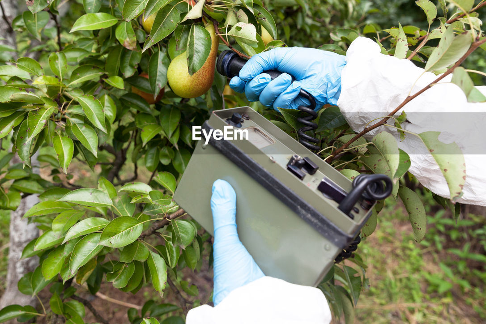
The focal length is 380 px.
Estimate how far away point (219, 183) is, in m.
0.41
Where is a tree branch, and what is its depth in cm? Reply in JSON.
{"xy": [434, 81], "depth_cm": 39.9}
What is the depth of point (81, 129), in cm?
53.2
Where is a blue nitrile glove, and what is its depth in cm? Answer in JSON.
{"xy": [229, 245], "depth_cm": 40.5}
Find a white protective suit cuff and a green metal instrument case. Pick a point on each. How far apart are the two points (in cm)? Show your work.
White protective suit cuff: at (266, 305), depth ≈ 38.7 cm
Green metal instrument case: at (272, 196), depth ≈ 37.6 cm
Gap in the image plane ≈ 11.2 cm
Depth gap = 38.7 - 37.6 = 1.1 cm
Total distance = √(gap in the image plane² + depth gap²) = √(11.2² + 1.1²) = 11.3 cm
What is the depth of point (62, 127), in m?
0.55
